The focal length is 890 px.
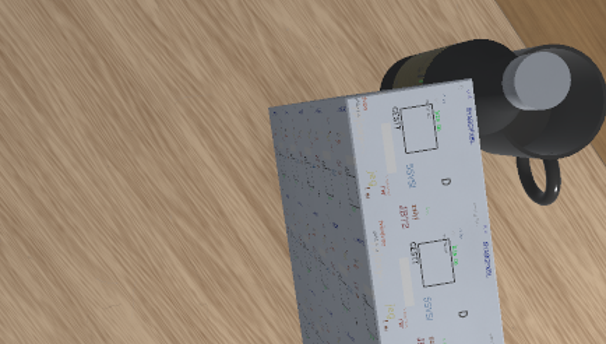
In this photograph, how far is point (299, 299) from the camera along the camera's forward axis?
0.682 meters

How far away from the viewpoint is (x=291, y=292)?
702 millimetres

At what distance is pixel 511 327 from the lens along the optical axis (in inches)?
28.80

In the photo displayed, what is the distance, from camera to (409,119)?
403 millimetres

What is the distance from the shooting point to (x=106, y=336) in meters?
0.681

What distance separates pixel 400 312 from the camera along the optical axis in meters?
0.407

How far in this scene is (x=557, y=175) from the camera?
649 mm
